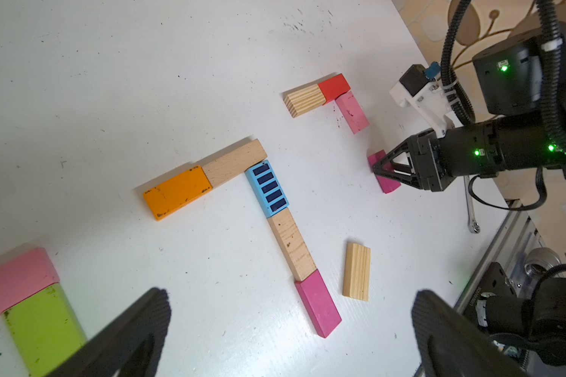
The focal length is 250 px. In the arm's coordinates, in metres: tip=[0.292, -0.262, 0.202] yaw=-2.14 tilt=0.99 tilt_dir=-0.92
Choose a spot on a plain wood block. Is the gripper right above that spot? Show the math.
Plain wood block: at (231, 164)
Spot straight below the gripper: (205, 290)
Offset right in the image ≈ 0.009 m
Offset up in the image ≈ 0.117 m
Image right, in the arm's axes = (cos(yaw), sin(yaw)) = (cos(-2.14), sin(-2.14)) = (-0.539, -0.842)
Image up, in the arm's axes = (-sin(yaw), cos(yaw)) = (0.842, -0.539)
Move = offset right × image right + offset up × image up = 0.009 × (-0.539, -0.842) + 0.117 × (0.842, -0.539) = (0.094, -0.071) m
Goal = tip + move = (0.292, -0.262) + (0.094, -0.071) = (0.386, -0.333) m
Distance to move = √(0.094² + (-0.071)²) = 0.118 m
Lined up (within 0.02 m)? 0.118 ≥ 0.02, so no
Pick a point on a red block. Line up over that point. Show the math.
Red block: at (335, 86)
Spot straight below the gripper: (205, 290)
Offset right in the image ≈ 0.156 m
Offset up in the image ≈ 0.266 m
Image right, in the arm's axes = (cos(yaw), sin(yaw)) = (cos(-2.14), sin(-2.14)) = (-0.539, -0.842)
Image up, in the arm's axes = (-sin(yaw), cos(yaw)) = (0.842, -0.539)
Move = offset right × image right + offset up × image up = 0.156 × (-0.539, -0.842) + 0.266 × (0.842, -0.539) = (0.140, -0.275) m
Goal = tip + move = (0.292, -0.262) + (0.140, -0.275) = (0.432, -0.537) m
Distance to move = √(0.140² + (-0.275)²) = 0.309 m
Lined up before moving (within 0.02 m)? 0.309 ≥ 0.02, so no
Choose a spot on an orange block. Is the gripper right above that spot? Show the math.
Orange block: at (189, 185)
Spot straight below the gripper: (205, 290)
Offset right in the image ≈ -0.031 m
Offset up in the image ≈ 0.089 m
Image right, in the arm's axes = (cos(yaw), sin(yaw)) = (cos(-2.14), sin(-2.14)) = (-0.539, -0.842)
Image up, in the arm's axes = (-sin(yaw), cos(yaw)) = (0.842, -0.539)
Move = offset right × image right + offset up × image up = -0.031 × (-0.539, -0.842) + 0.089 × (0.842, -0.539) = (0.092, -0.022) m
Goal = tip + move = (0.292, -0.262) + (0.092, -0.022) = (0.384, -0.284) m
Distance to move = √(0.092² + (-0.022)²) = 0.095 m
Lined up (within 0.02 m)? 0.095 ≥ 0.02, so no
